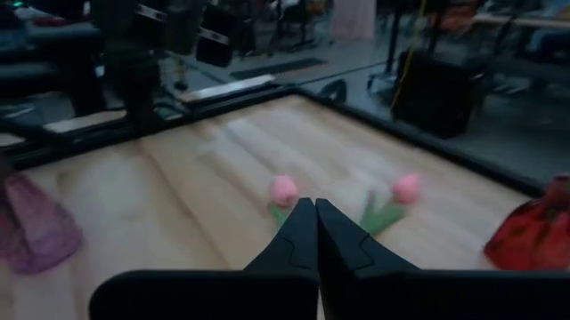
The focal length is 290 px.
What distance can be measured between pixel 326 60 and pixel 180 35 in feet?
13.379

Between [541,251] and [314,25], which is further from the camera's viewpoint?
[314,25]

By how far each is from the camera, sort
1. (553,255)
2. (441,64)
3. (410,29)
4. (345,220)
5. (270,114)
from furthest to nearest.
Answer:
(410,29) → (441,64) → (270,114) → (553,255) → (345,220)

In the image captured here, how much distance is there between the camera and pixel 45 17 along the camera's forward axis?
801mm

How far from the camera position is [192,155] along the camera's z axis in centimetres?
49.3

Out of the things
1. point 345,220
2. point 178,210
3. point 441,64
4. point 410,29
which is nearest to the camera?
point 345,220

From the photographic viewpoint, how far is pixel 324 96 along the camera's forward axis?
67.0cm

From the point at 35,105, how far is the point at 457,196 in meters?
0.969

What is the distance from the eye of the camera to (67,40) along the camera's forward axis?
0.702 metres

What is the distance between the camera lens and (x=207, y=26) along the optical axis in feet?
1.023

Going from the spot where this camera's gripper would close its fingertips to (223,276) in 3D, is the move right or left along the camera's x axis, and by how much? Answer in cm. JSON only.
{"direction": "left", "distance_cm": 1.8}

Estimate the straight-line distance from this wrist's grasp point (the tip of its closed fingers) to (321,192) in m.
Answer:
0.305

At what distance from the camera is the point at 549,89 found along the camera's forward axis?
2773 millimetres

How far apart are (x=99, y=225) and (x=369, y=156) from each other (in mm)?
406

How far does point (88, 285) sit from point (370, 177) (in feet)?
1.234

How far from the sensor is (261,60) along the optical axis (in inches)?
159.15

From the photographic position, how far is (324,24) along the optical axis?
510.9 centimetres

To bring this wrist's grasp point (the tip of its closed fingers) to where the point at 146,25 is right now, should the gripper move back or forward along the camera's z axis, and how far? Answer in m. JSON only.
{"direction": "forward", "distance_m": 0.159}

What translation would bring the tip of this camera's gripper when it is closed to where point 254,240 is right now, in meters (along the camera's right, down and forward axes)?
(-0.049, 0.074, 0.228)

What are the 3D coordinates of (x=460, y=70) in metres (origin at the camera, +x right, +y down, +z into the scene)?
(1.204, -0.629, 1.989)

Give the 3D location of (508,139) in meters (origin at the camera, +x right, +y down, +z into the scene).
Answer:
(1.690, -0.169, 2.190)

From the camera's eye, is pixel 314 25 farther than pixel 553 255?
Yes

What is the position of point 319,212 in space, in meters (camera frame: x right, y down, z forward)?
(0.010, 0.016, 0.090)

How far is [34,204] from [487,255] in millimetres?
477

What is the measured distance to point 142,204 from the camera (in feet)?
1.277

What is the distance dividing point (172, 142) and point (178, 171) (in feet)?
0.317

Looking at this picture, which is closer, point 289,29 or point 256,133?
point 256,133
